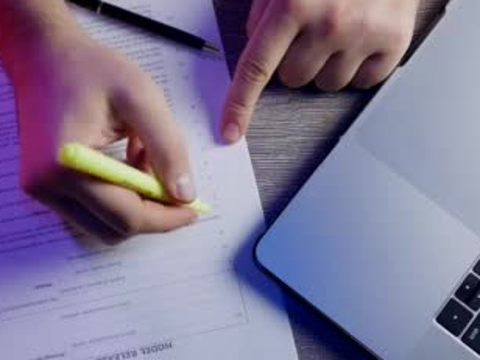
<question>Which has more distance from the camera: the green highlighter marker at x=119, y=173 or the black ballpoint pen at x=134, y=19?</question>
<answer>the black ballpoint pen</answer>
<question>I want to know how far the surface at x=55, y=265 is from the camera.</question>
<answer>approx. 69.7 centimetres</answer>
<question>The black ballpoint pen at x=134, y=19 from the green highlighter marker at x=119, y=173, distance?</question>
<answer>approx. 14.2 centimetres</answer>
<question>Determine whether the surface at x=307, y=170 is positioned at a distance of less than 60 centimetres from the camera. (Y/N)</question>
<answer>N</answer>
